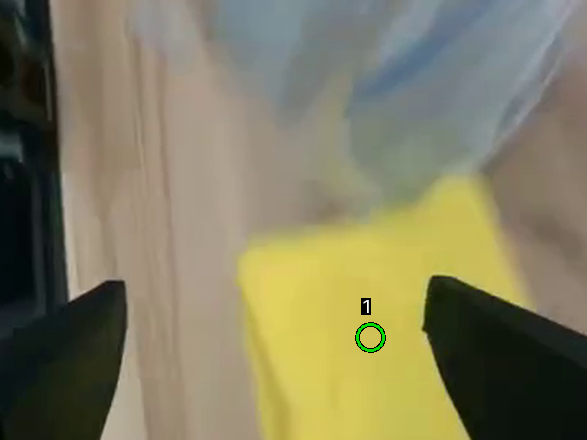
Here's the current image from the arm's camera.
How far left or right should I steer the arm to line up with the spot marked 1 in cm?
4.6 right
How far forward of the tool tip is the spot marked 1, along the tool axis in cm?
7.9
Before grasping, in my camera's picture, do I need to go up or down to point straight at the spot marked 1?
down
